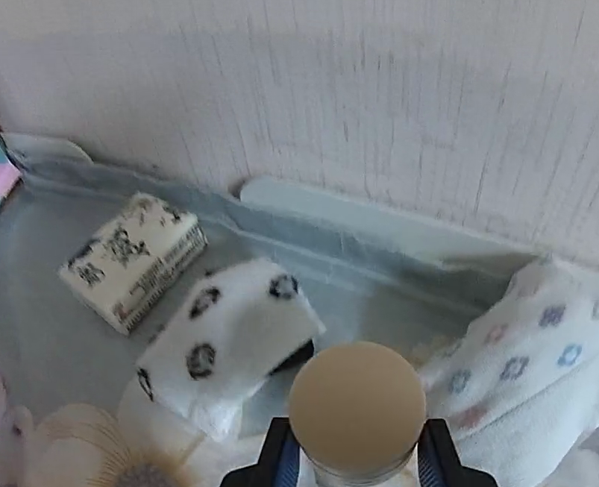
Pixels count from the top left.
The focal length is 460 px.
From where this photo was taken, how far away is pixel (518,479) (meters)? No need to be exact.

0.11 m

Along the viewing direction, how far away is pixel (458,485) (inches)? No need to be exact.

3 in

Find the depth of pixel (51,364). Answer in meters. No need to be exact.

0.18 m

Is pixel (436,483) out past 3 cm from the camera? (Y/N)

Y

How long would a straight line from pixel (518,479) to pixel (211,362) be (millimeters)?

109 mm

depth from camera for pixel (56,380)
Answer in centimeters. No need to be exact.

17 cm

